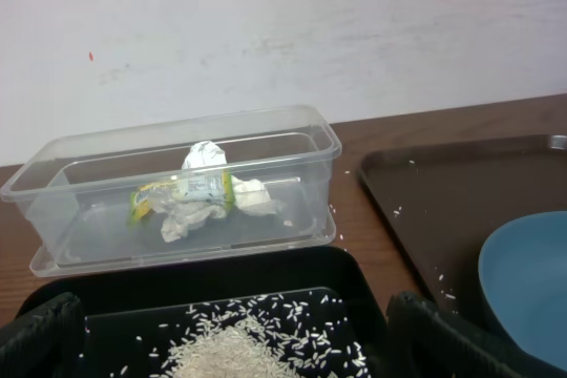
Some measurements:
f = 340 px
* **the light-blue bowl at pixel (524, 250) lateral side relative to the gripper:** right
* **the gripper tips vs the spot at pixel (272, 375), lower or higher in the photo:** higher
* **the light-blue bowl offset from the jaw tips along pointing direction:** 15.2 cm
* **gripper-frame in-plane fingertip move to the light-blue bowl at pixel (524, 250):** right: 23.3 cm, then down: 9.1 cm
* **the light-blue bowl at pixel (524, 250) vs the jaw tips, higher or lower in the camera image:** higher
